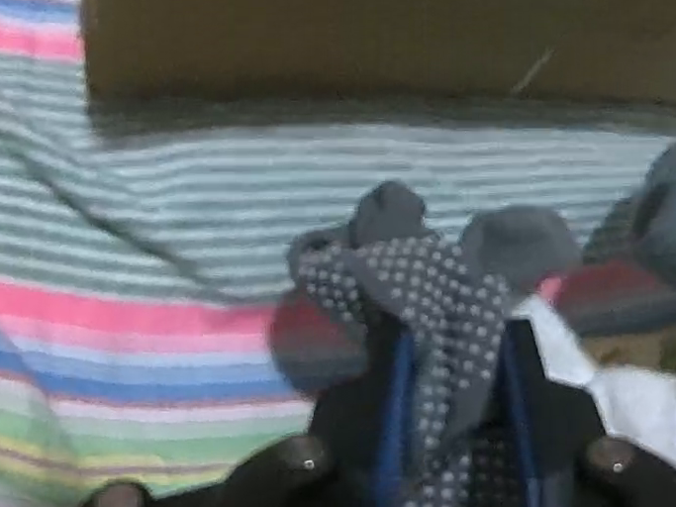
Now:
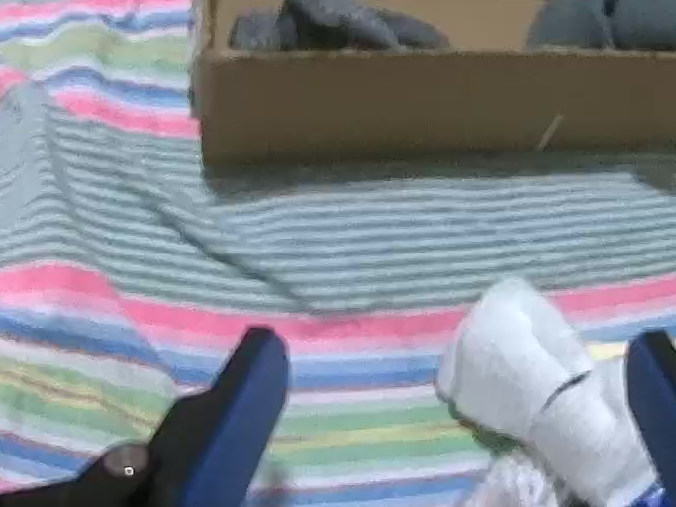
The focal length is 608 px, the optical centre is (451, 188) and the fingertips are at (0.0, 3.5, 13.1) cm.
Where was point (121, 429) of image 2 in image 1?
out of view
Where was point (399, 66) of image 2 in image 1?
out of view
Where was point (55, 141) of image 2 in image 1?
out of view
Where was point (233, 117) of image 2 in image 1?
[127, 24]
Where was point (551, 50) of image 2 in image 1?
out of view
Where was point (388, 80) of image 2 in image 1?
out of view
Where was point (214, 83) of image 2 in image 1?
out of view
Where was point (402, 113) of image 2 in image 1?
[354, 34]
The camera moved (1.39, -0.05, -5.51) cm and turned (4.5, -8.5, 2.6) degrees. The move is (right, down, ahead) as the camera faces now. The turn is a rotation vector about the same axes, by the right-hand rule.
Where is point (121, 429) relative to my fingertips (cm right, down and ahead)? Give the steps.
In image 1: out of view, so can't triangulate
Depth ~ 15.7 cm
Right of the camera ~ -10.2 cm
Down from the camera ~ 7.4 cm
Offset = (right, down, depth) - fingertips = (-10.2, 7.4, 15.7) - (0.0, 3.5, 13.1) = (-10.2, 3.9, 2.6) cm
Between the fingers? no
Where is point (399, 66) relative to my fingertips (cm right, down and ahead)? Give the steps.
In image 1: out of view, so can't triangulate
Depth ~ 19.7 cm
Right of the camera = (x - centre x) * depth / focal length = (399 - 451) * 19.7 / 608 = -1.7 cm
Down from the camera = (y - centre y) * depth / focal length = (66 - 188) * 19.7 / 608 = -4.0 cm
Offset = (right, down, depth) - fingertips = (-1.7, -4.0, 19.7) - (0.0, 3.5, 13.1) = (-1.7, -7.5, 6.6) cm
Between the fingers? no
